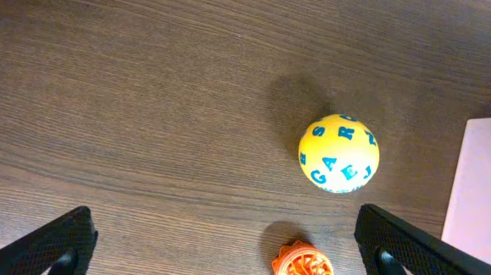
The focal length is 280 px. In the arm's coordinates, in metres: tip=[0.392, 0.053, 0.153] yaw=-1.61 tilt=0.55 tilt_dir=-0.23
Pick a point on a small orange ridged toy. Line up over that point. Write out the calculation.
Small orange ridged toy: at (301, 261)
Where the gripper would land: (205, 174)
Error right in the image: about 0.085 m
Error up in the image: about -0.074 m
Image right, in the arm's axes = (cos(yaw), sin(yaw)) = (cos(-1.61), sin(-1.61)) = (-0.039, -0.999)
Image up, in the arm's axes = (-sin(yaw), cos(yaw)) = (0.999, -0.039)
Move = error right * image right + error up * image up = 0.085 * (-0.039, -0.999) + (-0.074) * (0.999, -0.039) = (-0.077, -0.082) m
Goal = tip + move = (0.392, 0.053) + (-0.077, -0.082) = (0.315, -0.029) m
Length of the move = sqrt((-0.077)^2 + (-0.082)^2) = 0.112 m
Already lined up (within 0.02 m)? 0.112 >= 0.02, so no
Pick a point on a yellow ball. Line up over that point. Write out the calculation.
Yellow ball: at (339, 151)
Where the gripper would land: (205, 174)
Error right in the image: about 0.099 m
Error up in the image: about 0.023 m
Image right, in the arm's axes = (cos(yaw), sin(yaw)) = (cos(-1.61), sin(-1.61)) = (-0.039, -0.999)
Image up, in the arm's axes = (-sin(yaw), cos(yaw)) = (0.999, -0.039)
Move = error right * image right + error up * image up = 0.099 * (-0.039, -0.999) + 0.023 * (0.999, -0.039) = (0.019, -0.100) m
Goal = tip + move = (0.392, 0.053) + (0.019, -0.100) = (0.411, -0.047) m
Length of the move = sqrt(0.019^2 + (-0.100)^2) = 0.102 m
Already lined up (within 0.02 m)? 0.102 >= 0.02, so no
